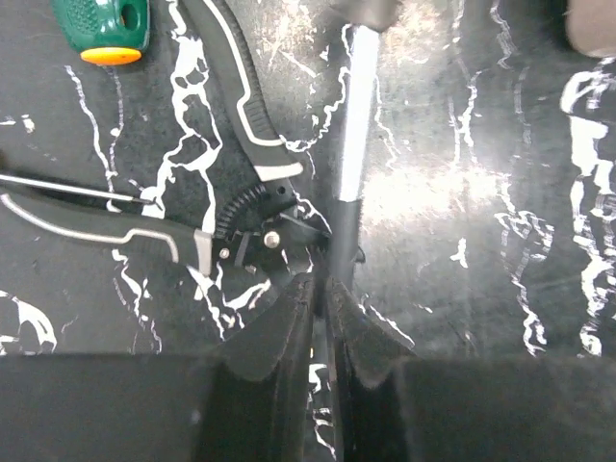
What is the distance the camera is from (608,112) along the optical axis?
0.202 m

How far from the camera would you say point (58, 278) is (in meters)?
0.212

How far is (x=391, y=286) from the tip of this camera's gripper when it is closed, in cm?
8.6

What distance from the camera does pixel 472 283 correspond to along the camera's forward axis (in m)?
0.226

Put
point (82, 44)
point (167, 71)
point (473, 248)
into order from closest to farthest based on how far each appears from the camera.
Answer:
point (82, 44) → point (167, 71) → point (473, 248)

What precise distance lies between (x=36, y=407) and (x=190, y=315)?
7.75 inches

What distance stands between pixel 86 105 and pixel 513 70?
0.198m

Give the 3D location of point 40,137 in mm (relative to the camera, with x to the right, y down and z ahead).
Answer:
(-121, -42, 192)

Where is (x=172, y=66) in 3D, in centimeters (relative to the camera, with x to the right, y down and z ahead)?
(-5.9, -7.2, 18.6)

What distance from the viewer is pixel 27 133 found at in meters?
0.191

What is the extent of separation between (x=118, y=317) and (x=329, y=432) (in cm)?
13.9

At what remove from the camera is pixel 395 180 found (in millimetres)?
207

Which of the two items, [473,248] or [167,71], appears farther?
[473,248]

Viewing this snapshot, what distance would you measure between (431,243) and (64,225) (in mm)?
182

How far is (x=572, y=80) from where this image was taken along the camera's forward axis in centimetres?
19.7

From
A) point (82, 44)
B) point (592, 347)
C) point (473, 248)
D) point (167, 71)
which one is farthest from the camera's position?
point (592, 347)

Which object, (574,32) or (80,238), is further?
(80,238)

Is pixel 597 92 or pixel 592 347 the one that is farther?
pixel 592 347

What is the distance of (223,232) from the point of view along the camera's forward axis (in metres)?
0.205

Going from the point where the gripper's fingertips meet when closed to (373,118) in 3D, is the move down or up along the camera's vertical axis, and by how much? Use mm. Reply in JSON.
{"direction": "up", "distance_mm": 72}

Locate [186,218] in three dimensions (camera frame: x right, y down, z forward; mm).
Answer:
(-59, -6, 207)

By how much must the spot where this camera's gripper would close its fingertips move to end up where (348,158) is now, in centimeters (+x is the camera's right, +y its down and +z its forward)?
(1.3, -4.8, 1.8)

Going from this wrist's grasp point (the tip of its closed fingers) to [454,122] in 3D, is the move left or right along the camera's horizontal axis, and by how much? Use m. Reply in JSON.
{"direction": "right", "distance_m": 0.068}

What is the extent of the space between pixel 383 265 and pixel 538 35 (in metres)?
0.133

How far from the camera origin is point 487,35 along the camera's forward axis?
0.620 feet

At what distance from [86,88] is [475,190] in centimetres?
19.0

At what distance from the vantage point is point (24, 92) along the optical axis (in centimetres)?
18.6
